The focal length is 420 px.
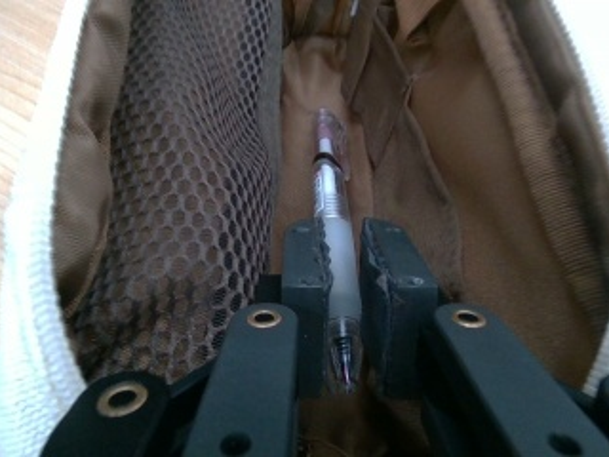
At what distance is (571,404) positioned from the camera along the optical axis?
52 millimetres

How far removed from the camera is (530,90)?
8.3 centimetres

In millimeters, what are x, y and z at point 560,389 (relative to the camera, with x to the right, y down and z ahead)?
(34, 22, 55)

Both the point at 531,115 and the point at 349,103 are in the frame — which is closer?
the point at 531,115

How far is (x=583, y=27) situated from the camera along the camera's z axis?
0.804 ft

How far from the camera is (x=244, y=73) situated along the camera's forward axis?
0.13 meters

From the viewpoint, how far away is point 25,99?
0.692 ft

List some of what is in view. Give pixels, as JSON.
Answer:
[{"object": "mesh pocket", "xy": [191, 172]}, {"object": "clear pen", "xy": [335, 229]}]

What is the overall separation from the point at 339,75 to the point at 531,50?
0.14m

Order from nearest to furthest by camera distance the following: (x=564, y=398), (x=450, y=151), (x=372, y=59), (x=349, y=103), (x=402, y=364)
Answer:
(x=564, y=398)
(x=402, y=364)
(x=450, y=151)
(x=372, y=59)
(x=349, y=103)

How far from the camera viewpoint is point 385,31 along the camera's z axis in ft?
0.47

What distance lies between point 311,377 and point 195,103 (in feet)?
0.23

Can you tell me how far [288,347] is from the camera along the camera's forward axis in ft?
0.20

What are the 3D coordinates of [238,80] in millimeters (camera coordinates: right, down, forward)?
(-20, -46, 129)

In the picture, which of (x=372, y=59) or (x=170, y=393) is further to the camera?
(x=372, y=59)

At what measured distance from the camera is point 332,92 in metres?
0.21

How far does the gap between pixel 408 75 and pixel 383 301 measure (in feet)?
0.27
